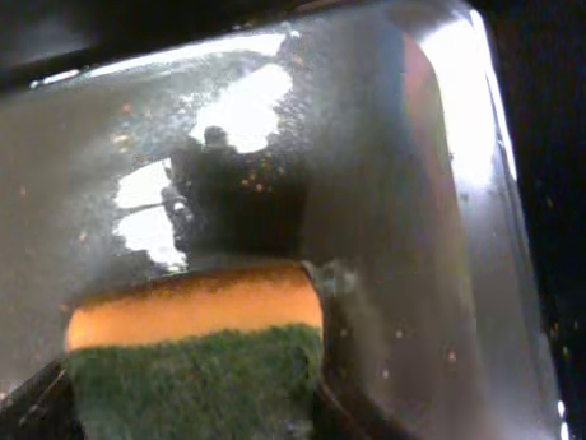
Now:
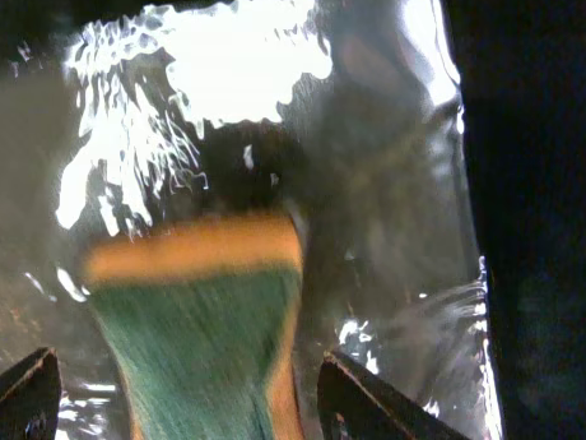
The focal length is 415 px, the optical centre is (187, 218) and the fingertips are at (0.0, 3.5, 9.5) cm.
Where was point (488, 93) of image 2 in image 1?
[546, 137]
